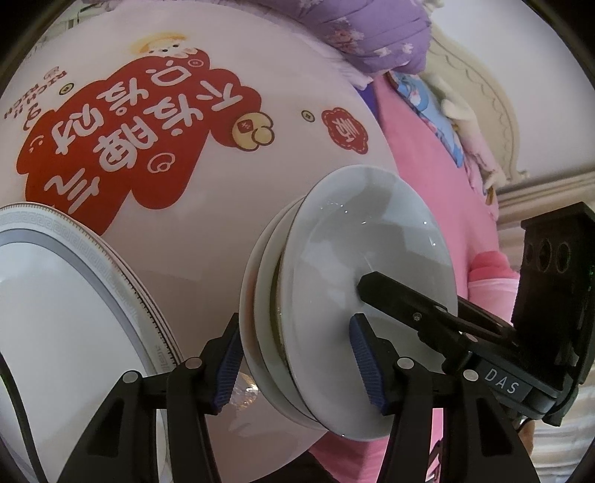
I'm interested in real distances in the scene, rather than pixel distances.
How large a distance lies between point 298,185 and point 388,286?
14.1 centimetres

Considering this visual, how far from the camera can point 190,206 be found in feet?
0.57

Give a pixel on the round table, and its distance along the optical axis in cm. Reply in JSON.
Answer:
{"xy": [260, 193], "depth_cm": 20.9}

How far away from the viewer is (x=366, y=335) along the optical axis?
98 mm

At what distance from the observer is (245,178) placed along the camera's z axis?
0.671ft

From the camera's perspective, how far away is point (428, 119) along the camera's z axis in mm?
880

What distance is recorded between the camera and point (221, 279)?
180 mm

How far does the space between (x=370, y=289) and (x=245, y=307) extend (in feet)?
0.27

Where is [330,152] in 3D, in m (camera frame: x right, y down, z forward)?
(0.044, -0.127, 0.269)

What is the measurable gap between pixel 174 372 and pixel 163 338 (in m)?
0.05

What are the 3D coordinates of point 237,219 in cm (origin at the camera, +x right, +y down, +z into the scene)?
(-4.8, -3.1, 19.5)

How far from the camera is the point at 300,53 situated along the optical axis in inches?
11.51

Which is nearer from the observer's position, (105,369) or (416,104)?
(105,369)

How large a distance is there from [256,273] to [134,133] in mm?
177

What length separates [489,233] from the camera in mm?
1305

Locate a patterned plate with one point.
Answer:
(74, 282)

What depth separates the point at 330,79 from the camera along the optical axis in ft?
1.03

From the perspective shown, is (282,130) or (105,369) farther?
(282,130)
